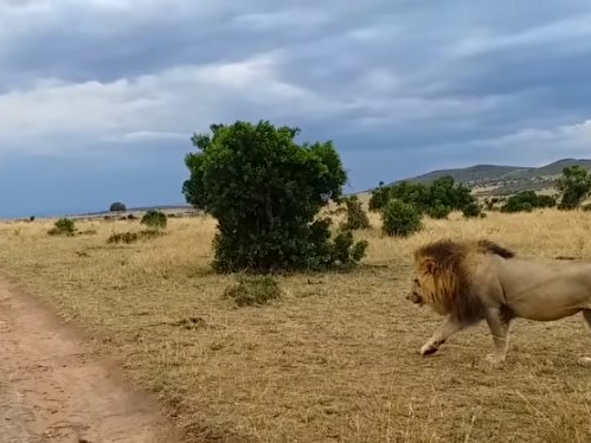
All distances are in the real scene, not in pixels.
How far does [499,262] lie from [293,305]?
15.9 ft

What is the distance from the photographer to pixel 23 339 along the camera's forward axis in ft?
32.8

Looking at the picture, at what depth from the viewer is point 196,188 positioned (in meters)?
25.8

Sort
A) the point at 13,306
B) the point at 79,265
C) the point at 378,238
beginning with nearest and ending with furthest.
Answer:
the point at 13,306
the point at 79,265
the point at 378,238

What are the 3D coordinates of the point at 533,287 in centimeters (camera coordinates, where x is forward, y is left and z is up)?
(720, -229, -63)

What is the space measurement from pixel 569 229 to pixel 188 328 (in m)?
16.1

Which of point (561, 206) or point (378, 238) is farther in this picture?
point (561, 206)

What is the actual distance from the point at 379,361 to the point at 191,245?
15.5m

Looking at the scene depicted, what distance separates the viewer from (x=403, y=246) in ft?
66.4

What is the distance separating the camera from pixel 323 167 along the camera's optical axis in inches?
649

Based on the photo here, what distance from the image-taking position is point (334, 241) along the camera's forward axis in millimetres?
17016

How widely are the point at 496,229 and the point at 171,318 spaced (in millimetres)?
15983

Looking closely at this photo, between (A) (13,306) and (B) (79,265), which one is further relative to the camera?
(B) (79,265)

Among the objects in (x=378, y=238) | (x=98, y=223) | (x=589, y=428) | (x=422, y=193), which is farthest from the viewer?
(x=98, y=223)

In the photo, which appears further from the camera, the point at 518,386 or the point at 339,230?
the point at 339,230

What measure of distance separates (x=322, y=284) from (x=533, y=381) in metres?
7.46

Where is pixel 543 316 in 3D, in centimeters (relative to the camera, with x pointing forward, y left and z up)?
(727, -240, -93)

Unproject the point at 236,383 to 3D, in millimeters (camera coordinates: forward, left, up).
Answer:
(7011, 564, -1538)

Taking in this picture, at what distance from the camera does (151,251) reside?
21028 mm

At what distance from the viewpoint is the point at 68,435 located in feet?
20.2

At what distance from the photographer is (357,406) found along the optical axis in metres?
6.08

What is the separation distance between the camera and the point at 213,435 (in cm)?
577

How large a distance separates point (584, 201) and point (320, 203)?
31.7m
